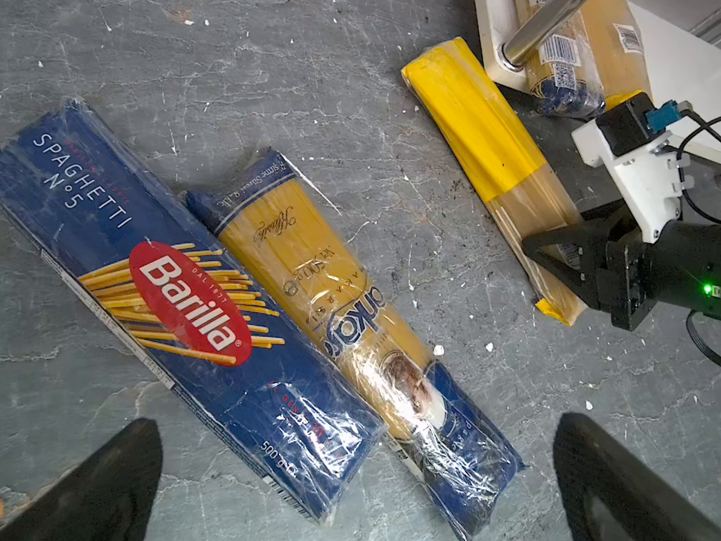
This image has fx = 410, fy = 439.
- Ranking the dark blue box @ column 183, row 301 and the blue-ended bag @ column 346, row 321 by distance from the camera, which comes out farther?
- the blue-ended bag
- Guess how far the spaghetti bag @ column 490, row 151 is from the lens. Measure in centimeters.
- 38 cm
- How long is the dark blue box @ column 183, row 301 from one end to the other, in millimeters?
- 256 mm
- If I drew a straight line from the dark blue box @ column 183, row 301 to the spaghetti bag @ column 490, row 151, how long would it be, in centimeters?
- 29 cm
